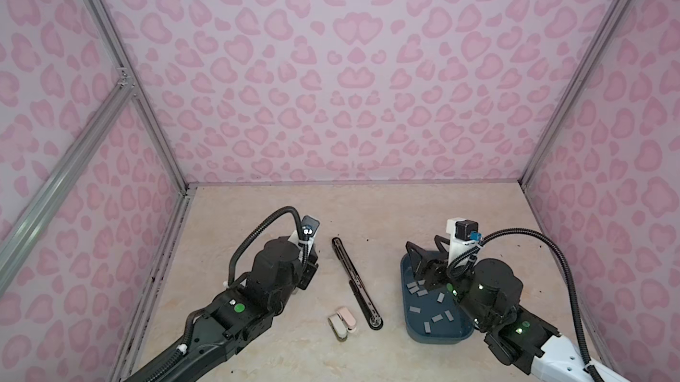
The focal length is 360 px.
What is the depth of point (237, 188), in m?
1.236
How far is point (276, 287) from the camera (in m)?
0.566
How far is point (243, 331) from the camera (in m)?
0.518
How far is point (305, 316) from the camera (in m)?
0.931
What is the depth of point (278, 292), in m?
0.570
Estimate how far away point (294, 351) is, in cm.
87.8
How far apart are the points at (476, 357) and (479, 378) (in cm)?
4.8
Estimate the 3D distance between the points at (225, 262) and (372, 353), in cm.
48.8
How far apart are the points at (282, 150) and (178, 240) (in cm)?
42.6
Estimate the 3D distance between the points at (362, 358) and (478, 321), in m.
0.360
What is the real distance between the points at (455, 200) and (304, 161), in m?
0.522
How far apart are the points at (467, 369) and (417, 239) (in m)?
0.383
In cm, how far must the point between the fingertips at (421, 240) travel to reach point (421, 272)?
9.7
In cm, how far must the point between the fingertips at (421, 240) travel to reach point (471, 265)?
10.9
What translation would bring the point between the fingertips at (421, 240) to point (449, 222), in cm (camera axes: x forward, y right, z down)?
-10.2, 2.7, -3.9
